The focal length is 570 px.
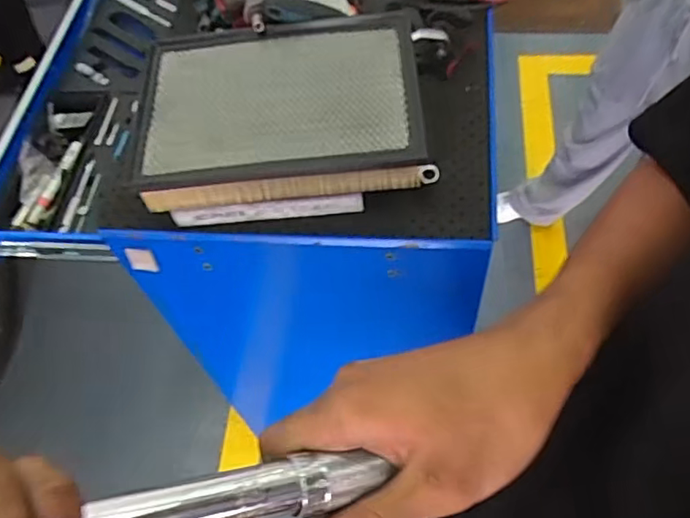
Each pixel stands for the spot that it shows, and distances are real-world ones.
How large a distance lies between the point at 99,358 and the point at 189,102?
1374mm

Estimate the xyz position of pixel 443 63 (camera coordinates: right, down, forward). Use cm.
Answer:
(13.6, -25.7, 80.1)

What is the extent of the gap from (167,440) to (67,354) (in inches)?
16.64

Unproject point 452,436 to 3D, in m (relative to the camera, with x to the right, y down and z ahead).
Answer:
(0.045, 0.074, 0.226)

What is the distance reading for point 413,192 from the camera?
2.203ft

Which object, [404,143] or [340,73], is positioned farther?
[340,73]

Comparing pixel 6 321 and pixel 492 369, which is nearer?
pixel 492 369

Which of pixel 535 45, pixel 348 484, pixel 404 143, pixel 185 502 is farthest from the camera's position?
pixel 535 45

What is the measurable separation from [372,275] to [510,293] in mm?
1339

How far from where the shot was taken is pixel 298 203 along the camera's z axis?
666mm

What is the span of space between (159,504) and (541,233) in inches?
69.61

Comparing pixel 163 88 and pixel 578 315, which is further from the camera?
pixel 163 88

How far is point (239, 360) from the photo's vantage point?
99.6 centimetres

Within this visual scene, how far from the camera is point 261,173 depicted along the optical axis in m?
0.622

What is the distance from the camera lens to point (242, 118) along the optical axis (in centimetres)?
66.5

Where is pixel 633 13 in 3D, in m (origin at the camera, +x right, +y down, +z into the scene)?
(0.579, -0.481, 1.178)

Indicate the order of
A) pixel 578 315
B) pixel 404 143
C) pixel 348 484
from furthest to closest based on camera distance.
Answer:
pixel 404 143 → pixel 578 315 → pixel 348 484

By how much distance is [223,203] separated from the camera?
0.669 meters

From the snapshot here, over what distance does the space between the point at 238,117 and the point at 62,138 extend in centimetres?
42.0

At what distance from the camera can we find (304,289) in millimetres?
816

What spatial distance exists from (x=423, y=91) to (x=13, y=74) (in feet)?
6.458

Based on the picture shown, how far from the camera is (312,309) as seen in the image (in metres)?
0.864

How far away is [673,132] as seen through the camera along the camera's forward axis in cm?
35.6
